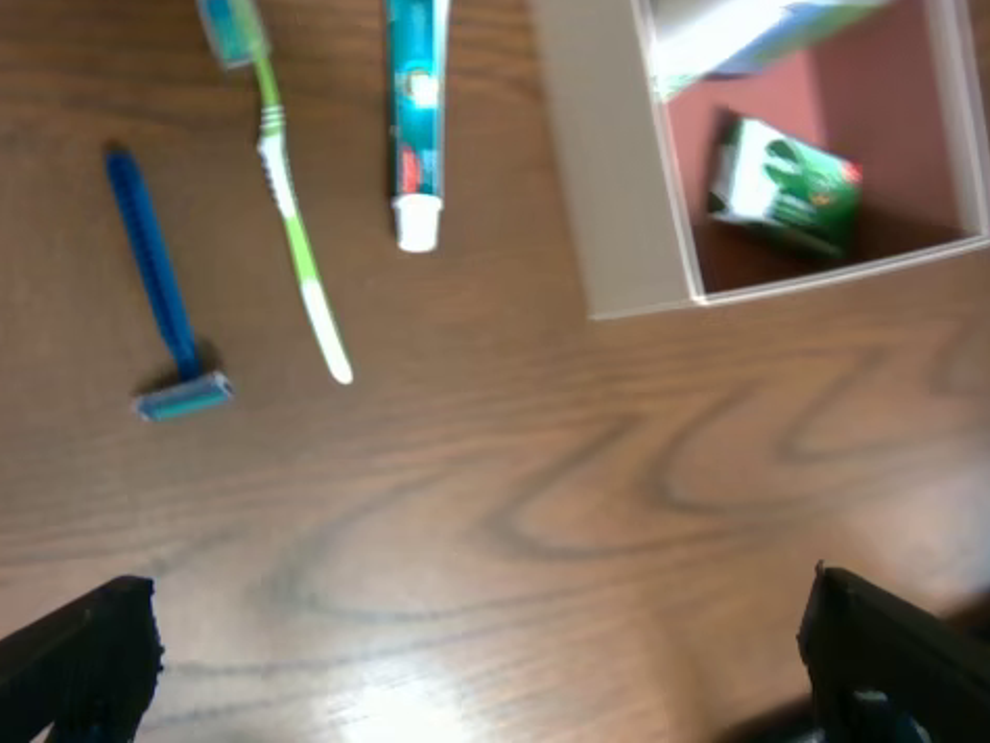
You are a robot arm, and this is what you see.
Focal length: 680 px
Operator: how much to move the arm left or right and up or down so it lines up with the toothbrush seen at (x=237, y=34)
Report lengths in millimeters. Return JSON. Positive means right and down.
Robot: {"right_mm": -104, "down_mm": -74}
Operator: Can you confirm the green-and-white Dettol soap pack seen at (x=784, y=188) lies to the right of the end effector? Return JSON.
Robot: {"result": true}
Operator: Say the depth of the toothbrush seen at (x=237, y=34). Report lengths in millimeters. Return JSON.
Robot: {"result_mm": 303}
